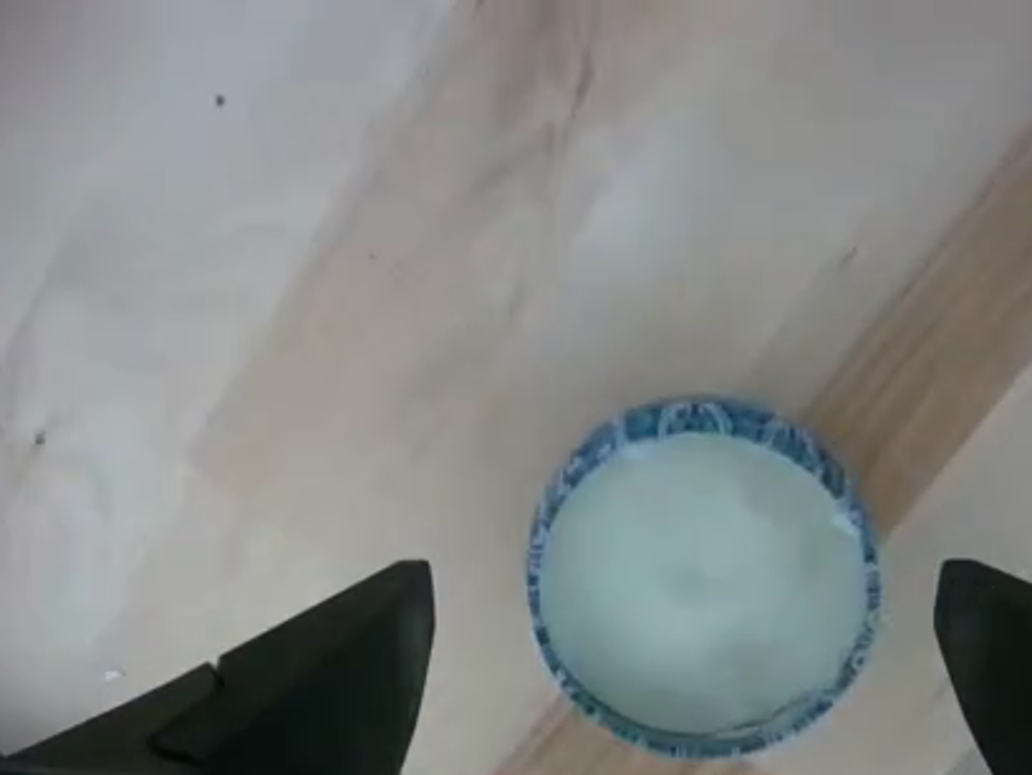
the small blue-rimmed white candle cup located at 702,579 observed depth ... 151 mm
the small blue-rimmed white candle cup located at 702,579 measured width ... 64 mm
